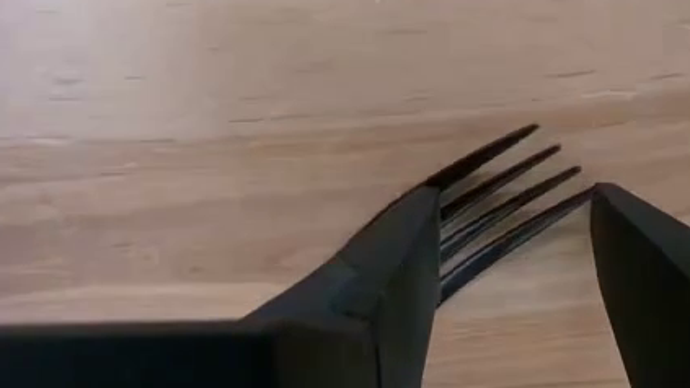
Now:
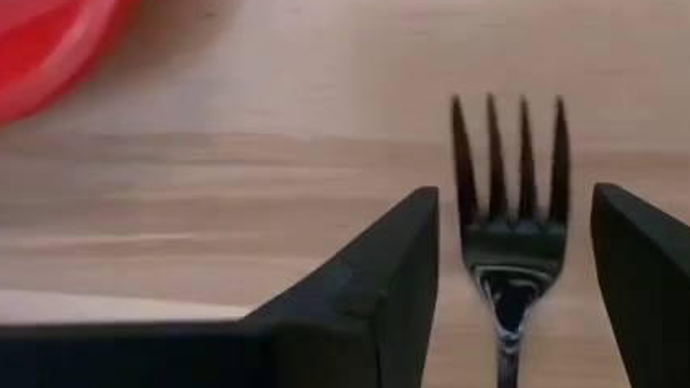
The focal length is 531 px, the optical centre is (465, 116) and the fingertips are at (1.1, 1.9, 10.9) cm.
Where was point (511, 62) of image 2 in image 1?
[322, 30]
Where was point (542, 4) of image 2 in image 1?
out of view
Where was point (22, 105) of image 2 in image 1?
out of view
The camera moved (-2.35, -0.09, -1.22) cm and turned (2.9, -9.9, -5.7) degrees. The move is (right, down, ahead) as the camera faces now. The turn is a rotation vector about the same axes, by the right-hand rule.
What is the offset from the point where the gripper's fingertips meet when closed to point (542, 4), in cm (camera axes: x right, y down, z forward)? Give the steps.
Match in image 1: out of view, so can't triangulate
Depth by eye ≈ 11.6 cm
Right of the camera = (x - centre x) · depth / focal length = (542 - 465) · 11.6 / 531 = 1.7 cm
Down from the camera = (y - centre y) · depth / focal length = (4 - 116) · 11.6 / 531 = -2.4 cm
From the fingertips = (right, down, depth) - fingertips = (1.7, -2.4, 11.6) - (1.1, 1.9, 10.9) = (0.6, -4.3, 0.7) cm
Between the fingers? no
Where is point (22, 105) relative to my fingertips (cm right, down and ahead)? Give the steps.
Match in image 1: out of view, so can't triangulate
Depth by eye ≈ 12.3 cm
Right of the camera = (x - centre x) · depth / focal length = (22 - 465) · 12.3 / 531 = -10.3 cm
Down from the camera = (y - centre y) · depth / focal length = (105 - 116) · 12.3 / 531 = -0.3 cm
From the fingertips = (right, down, depth) - fingertips = (-10.3, -0.3, 12.3) - (1.1, 1.9, 10.9) = (-11.4, -2.2, 1.4) cm
Between the fingers? no
